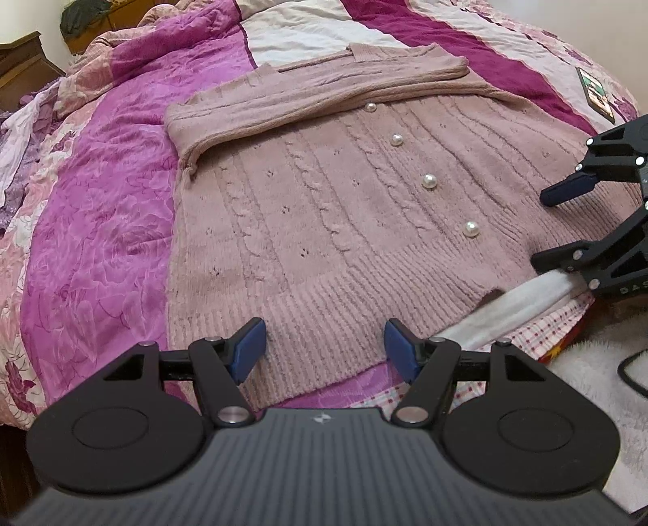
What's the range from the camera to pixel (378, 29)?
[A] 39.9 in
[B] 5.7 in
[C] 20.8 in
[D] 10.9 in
C
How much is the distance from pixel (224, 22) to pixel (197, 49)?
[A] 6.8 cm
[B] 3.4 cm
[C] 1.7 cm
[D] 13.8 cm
D
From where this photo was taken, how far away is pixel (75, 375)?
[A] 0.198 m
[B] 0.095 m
A
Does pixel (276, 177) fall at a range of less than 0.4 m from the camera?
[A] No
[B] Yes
B
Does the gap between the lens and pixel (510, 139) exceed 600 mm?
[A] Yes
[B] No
B
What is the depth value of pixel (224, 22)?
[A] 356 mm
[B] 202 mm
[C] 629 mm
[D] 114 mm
C
